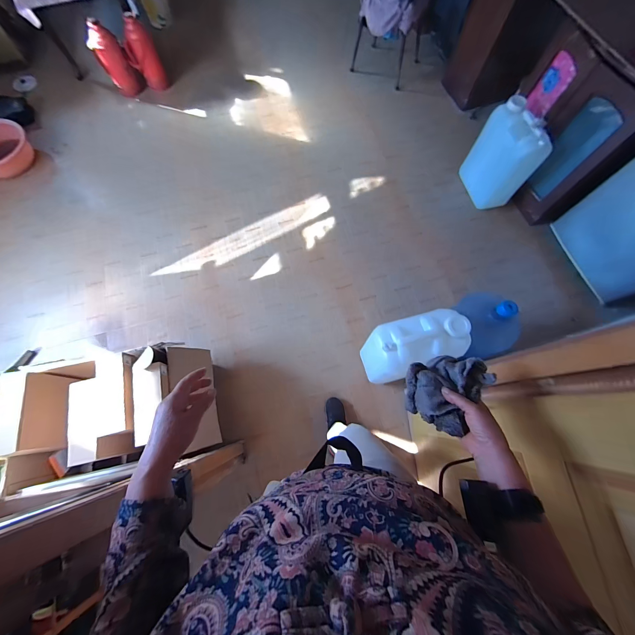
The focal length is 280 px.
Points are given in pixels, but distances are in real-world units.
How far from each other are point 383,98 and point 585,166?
4.463 ft

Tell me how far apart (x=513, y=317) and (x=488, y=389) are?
0.425m

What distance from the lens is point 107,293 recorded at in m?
1.478

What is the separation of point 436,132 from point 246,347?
189.9 cm

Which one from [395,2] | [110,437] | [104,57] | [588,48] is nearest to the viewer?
[110,437]

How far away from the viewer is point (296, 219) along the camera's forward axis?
1664 mm

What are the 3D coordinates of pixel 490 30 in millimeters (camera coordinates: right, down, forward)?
(979, -1619, 1577)

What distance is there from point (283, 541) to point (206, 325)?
131.0cm

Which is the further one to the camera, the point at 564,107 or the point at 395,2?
the point at 395,2

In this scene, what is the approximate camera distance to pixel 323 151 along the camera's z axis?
1.800m

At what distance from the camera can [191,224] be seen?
1.630 meters

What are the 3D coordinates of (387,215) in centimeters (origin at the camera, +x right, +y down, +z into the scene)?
(41.6, -60.7, 166.2)

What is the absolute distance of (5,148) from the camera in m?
1.748

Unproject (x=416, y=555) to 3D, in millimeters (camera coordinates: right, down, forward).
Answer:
(76, 184, 216)

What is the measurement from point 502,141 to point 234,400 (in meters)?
1.848

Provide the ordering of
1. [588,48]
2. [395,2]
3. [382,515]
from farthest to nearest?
1. [395,2]
2. [588,48]
3. [382,515]

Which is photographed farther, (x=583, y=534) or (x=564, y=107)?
(x=564, y=107)

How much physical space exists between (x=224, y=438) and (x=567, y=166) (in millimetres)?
2075

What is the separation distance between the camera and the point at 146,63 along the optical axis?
1.903 meters

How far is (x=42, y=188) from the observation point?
176.4 cm

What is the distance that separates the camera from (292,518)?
0.823ft

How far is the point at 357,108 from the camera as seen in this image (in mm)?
1992

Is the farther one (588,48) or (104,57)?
(104,57)
